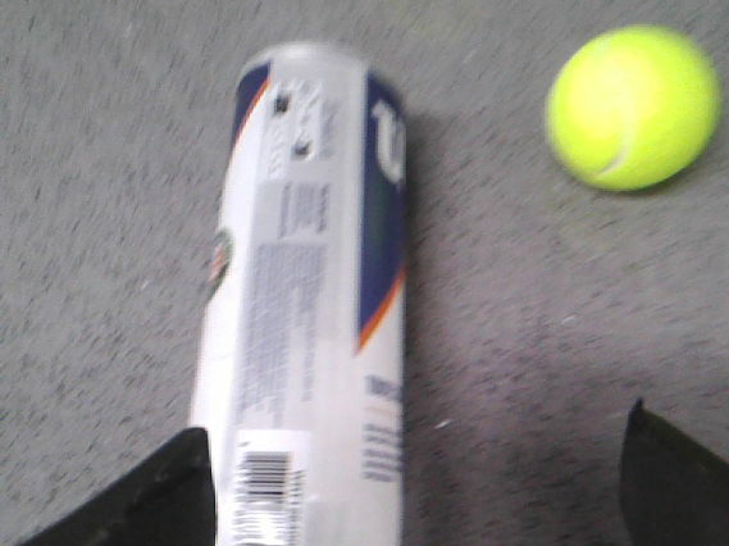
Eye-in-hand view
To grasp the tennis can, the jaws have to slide left.
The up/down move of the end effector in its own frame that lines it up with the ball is 5.2 cm up.
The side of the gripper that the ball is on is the right.
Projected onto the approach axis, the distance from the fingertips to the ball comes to 15.7 cm.
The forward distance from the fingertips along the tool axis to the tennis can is 9.4 cm.
